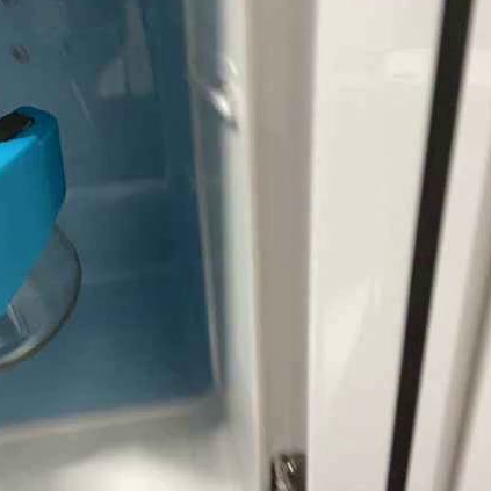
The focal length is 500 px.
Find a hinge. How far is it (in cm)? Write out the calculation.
Pixel: (288, 464)
Edges: (272, 471), (304, 471)
Size in pixels = 304 - 272 = 32 px
True size ≈ 1.1 cm
Distance = focal length × true size / size in pixels = 500 × 1.1 / 32 = 17.2 cm
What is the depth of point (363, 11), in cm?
9.6
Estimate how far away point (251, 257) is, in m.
0.139
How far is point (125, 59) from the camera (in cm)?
30.4
